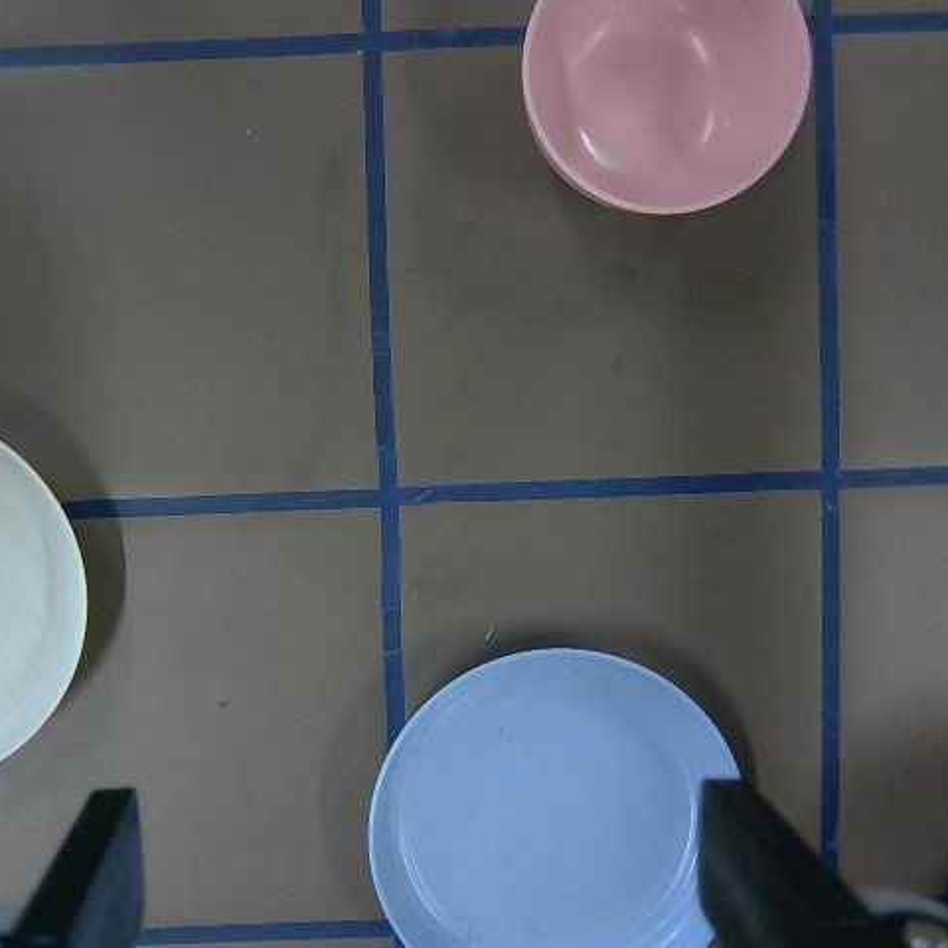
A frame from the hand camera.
The correct sideways move for the gripper to line up with the pink plate near x=664, y=103 is to the right.
Vertical direction in the photo, the pink plate near x=664, y=103 to the light blue plate near x=532, y=824: down.
Looking at the gripper, you'd find the light blue plate near x=532, y=824 off to the right in this shot.
